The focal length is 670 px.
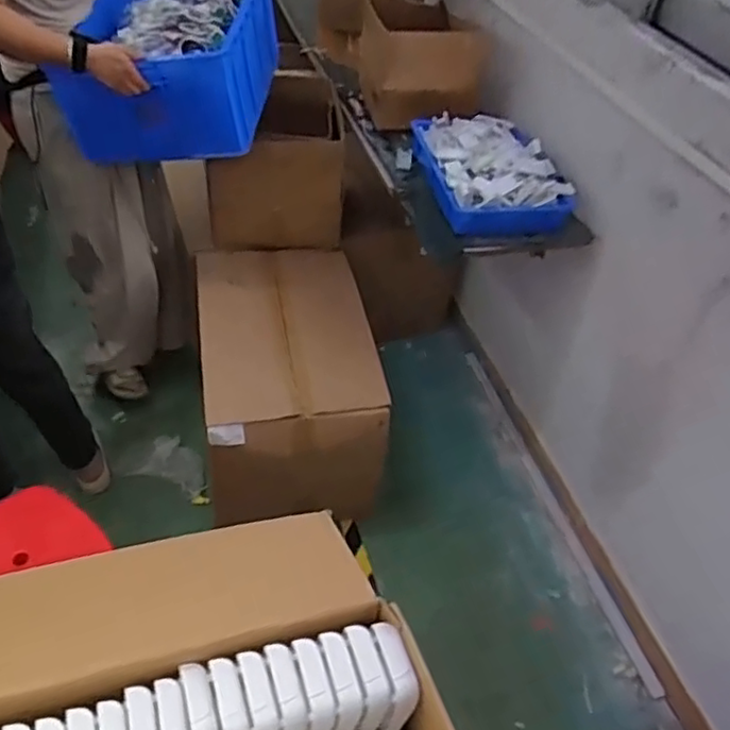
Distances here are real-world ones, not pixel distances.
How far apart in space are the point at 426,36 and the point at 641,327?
1018 millimetres

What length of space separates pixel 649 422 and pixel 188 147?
129.7 centimetres

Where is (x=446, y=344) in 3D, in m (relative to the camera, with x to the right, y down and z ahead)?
(0.295, -0.071, 2.471)

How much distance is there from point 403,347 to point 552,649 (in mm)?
1075

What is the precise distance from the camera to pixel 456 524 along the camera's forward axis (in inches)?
78.18

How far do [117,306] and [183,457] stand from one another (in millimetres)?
495

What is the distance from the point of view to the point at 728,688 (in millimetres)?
1511

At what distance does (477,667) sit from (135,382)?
1.34 metres

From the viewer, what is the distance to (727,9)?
4.958ft

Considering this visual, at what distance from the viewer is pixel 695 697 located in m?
1.56

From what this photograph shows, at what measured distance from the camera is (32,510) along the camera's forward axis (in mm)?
1206

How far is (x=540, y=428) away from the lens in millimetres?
2090

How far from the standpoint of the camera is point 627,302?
5.589 ft

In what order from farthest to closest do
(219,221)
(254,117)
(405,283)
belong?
(405,283)
(219,221)
(254,117)

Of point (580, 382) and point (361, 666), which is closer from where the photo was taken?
point (361, 666)

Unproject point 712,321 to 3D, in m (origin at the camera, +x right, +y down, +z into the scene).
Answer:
(0.723, -0.089, 1.450)

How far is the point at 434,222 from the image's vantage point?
1.72 metres

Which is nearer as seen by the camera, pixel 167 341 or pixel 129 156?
pixel 129 156

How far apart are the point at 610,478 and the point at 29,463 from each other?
149.5 cm

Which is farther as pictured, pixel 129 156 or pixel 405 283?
pixel 405 283

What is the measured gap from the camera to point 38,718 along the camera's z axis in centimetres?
65.2

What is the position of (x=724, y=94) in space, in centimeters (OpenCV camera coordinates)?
(67.1, -50.6, 132.7)

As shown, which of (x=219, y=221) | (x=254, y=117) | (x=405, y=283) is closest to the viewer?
(x=254, y=117)
